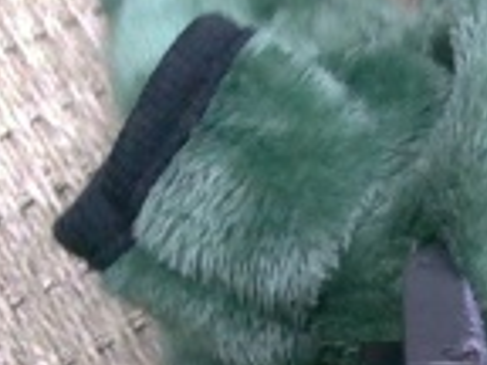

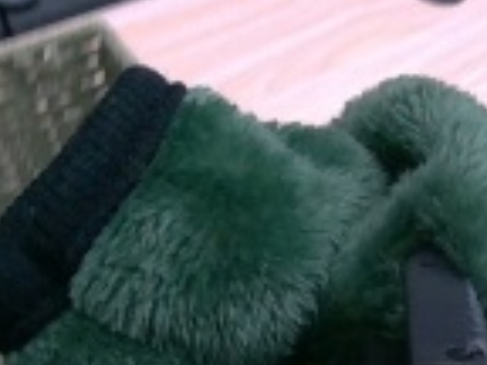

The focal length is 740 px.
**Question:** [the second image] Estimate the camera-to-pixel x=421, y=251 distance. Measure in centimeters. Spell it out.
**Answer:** Eleven centimetres

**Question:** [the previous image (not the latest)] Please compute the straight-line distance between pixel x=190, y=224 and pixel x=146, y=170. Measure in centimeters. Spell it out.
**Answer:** One centimetre

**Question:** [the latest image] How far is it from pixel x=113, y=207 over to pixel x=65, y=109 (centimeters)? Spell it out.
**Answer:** Twenty-four centimetres

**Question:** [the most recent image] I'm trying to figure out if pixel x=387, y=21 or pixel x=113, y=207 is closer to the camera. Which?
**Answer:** Pixel x=113, y=207

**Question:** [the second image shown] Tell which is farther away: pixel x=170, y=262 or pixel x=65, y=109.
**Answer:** Pixel x=65, y=109

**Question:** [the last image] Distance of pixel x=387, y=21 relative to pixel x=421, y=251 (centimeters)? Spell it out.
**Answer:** Forty-five centimetres

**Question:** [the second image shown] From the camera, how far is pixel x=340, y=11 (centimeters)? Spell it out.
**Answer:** Fifty-four centimetres

